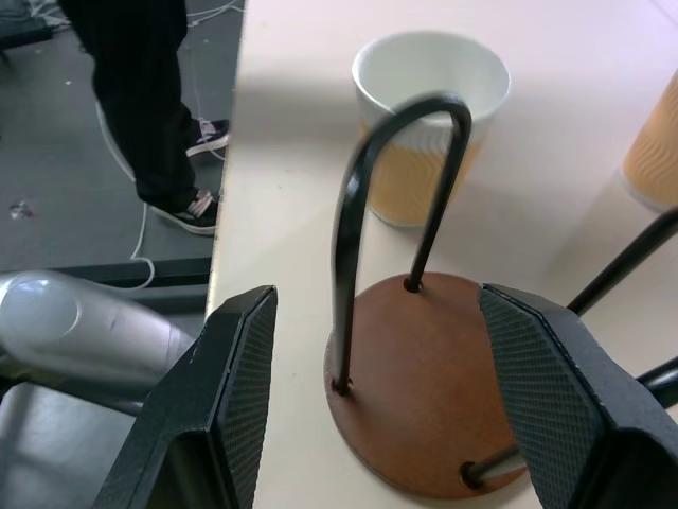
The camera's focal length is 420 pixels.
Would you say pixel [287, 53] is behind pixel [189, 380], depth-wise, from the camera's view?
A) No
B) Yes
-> B)
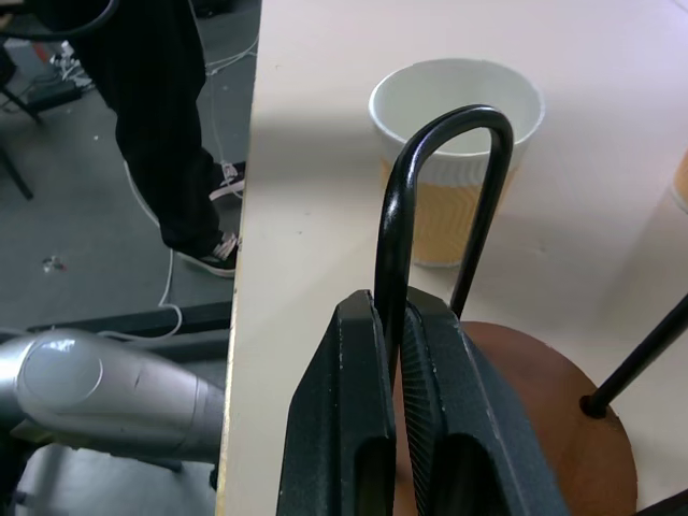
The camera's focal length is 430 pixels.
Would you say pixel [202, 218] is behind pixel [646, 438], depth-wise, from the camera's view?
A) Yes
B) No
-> A)
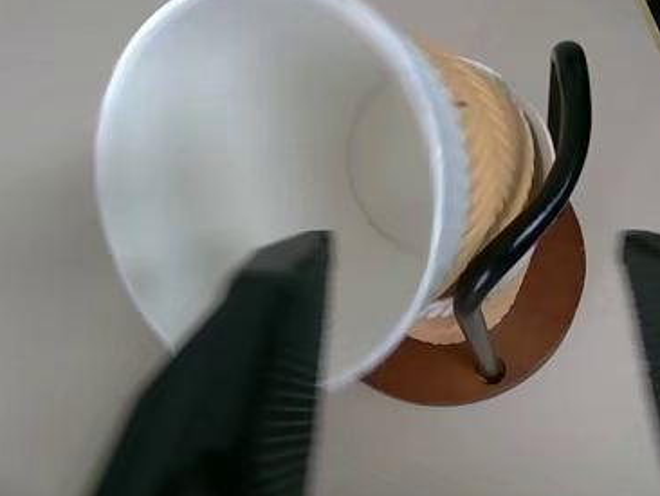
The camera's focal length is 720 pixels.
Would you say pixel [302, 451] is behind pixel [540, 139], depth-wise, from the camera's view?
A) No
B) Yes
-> A)
